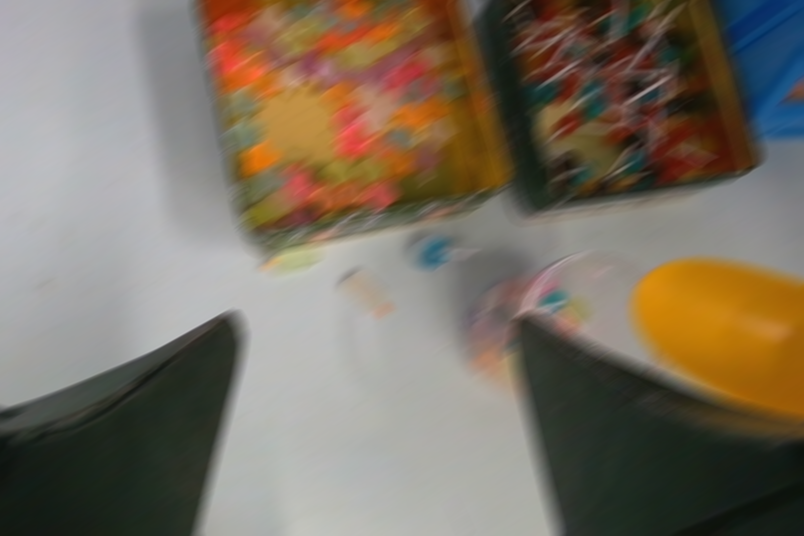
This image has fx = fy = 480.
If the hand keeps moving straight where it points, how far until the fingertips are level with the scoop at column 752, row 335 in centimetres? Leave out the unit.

2.7

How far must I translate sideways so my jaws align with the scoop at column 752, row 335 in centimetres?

16.4 to the right

